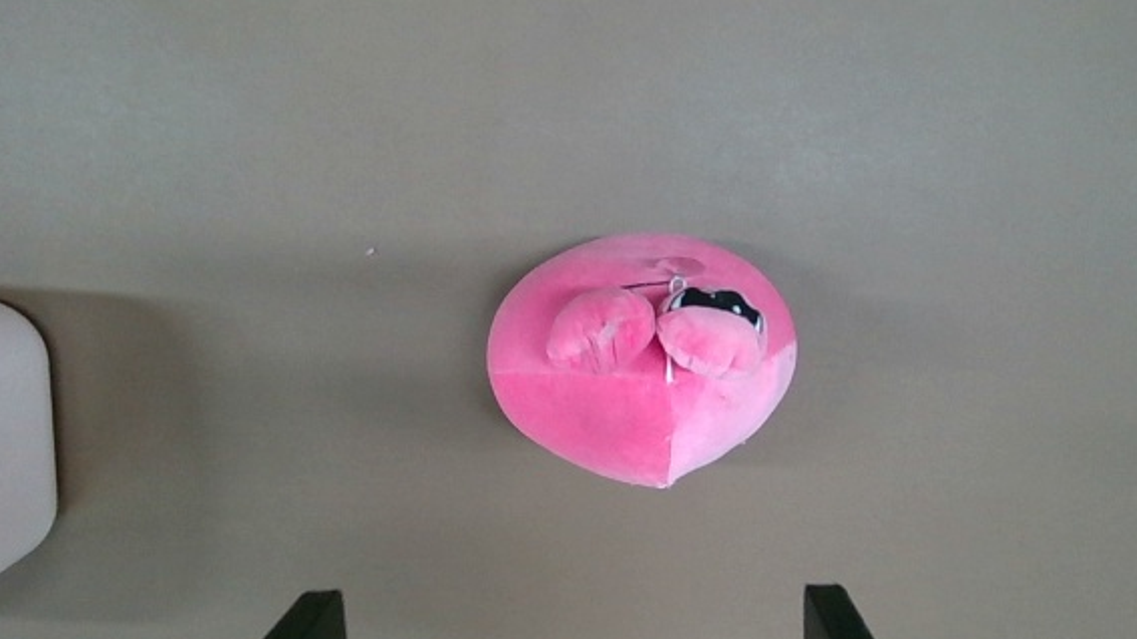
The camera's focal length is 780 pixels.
Before the grasp: does the toy located at <643, 350> fit within a 3.3 inches grip aperture? Answer yes or no.
No
